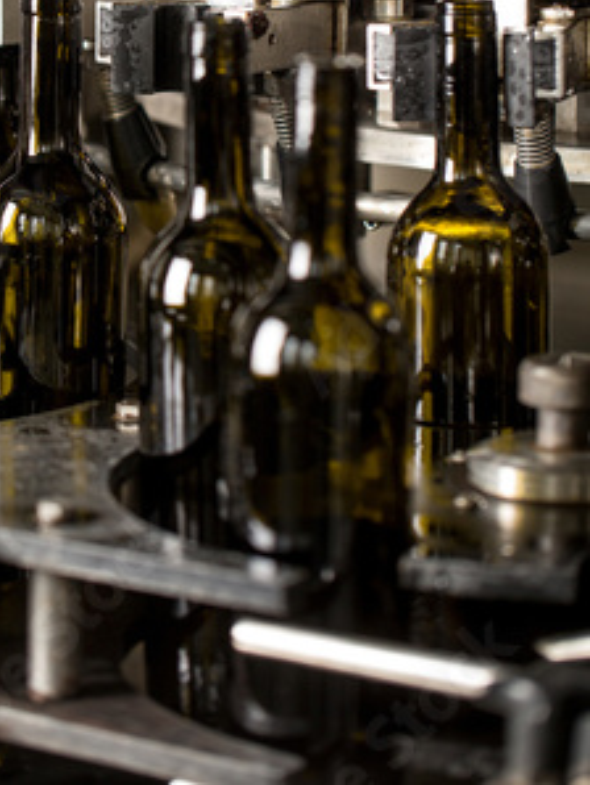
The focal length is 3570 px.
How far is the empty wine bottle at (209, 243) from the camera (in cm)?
153.8
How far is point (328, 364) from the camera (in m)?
1.456
